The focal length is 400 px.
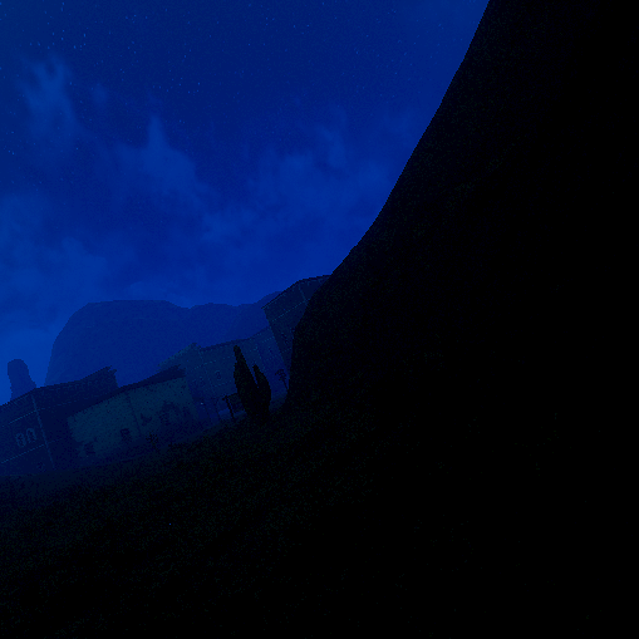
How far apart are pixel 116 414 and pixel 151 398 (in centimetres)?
402

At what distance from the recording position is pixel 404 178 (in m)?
17.7

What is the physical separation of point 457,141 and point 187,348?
59.2 m

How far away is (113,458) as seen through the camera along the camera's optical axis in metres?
44.3

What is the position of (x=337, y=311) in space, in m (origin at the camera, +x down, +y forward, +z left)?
(-0.34, 18.37, -0.79)

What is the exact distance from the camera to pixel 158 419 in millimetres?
45826

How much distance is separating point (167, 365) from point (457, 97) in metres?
67.3

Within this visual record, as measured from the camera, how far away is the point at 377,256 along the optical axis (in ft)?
56.1

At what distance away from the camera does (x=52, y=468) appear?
44490 mm

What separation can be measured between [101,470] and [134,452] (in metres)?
12.4

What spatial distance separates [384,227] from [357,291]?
3.23 metres

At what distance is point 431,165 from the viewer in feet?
53.4

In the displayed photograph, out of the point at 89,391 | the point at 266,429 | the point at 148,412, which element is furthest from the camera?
the point at 89,391

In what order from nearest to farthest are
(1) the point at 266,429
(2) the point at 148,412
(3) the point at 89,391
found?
(1) the point at 266,429 < (2) the point at 148,412 < (3) the point at 89,391

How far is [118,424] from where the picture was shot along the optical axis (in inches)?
1722

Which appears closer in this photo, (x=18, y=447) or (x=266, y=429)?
(x=266, y=429)

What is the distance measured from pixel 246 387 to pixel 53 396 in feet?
135

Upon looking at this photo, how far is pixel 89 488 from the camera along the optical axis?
2338cm

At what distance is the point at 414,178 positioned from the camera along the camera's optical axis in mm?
17077

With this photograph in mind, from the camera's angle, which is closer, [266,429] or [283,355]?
[266,429]

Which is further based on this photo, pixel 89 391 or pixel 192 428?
pixel 89 391

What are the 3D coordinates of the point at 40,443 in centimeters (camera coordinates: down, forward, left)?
(1433, 4501, 3214)

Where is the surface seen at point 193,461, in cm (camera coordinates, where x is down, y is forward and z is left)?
(570, 1587, 505)
